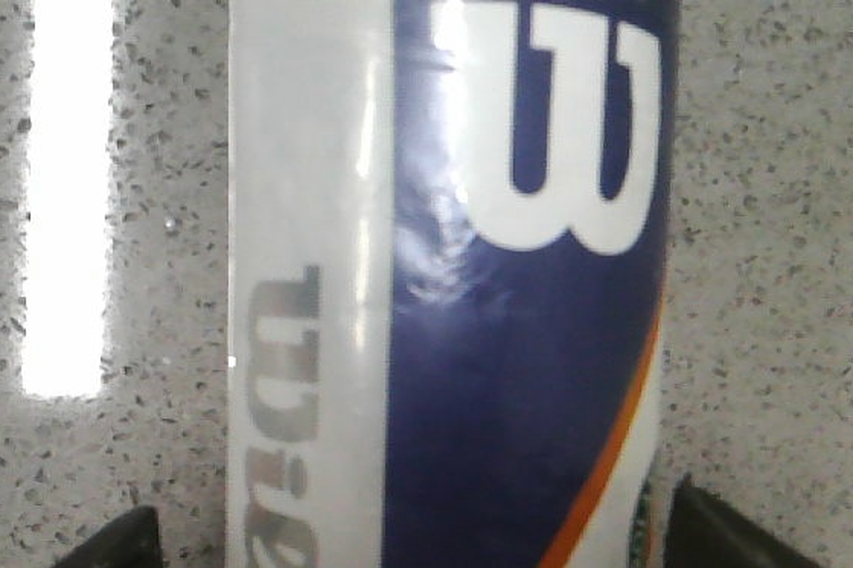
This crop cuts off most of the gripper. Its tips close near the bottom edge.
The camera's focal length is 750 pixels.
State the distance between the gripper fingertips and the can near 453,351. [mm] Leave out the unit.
40
